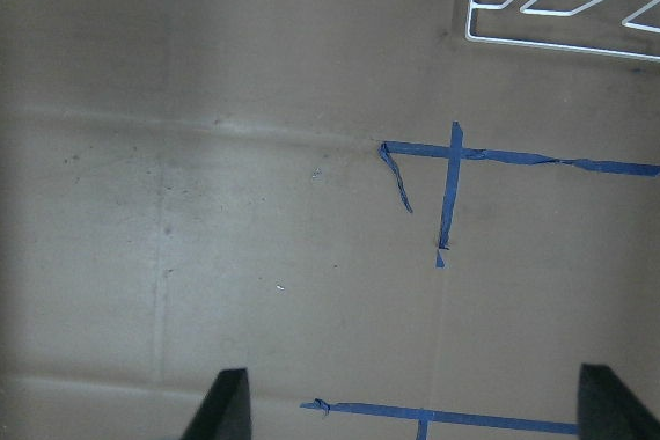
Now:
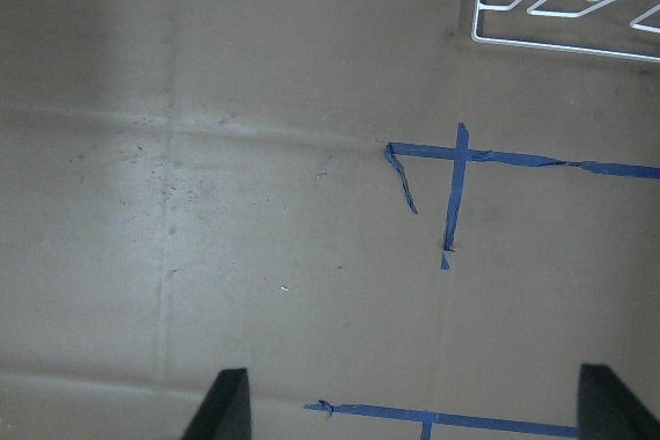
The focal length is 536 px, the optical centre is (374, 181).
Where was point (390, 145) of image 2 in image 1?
[385, 144]
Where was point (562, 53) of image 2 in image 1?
[554, 52]
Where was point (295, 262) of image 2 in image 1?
[291, 261]
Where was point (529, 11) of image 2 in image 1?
[522, 9]
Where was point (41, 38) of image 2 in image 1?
[35, 39]
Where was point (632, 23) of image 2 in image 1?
[624, 22]
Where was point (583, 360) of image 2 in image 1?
[581, 359]
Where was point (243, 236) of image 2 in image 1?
[239, 236]
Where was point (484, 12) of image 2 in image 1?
[477, 11]
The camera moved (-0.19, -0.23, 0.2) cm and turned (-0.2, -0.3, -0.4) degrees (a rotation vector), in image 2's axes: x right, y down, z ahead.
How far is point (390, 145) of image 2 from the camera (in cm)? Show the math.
Same point in image 1: (385, 144)
Lens distortion: small
Corrected for the turn = (385, 144) rotated by (0.2, 0.3, 0.4) degrees = (388, 142)
Parallax in y = 142 − 145 = -3 px, too small to triangulate
Depth by eye ≈ 45.9 cm
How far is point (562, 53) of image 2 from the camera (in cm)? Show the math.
Same point in image 1: (554, 52)
Lens distortion: small
Corrected for the turn = (554, 52) rotated by (0.2, 0.3, 0.4) degrees = (558, 51)
Parallax in x = 558 − 562 = -4 px, too small to triangulate
Depth by eye ≈ 44.8 cm
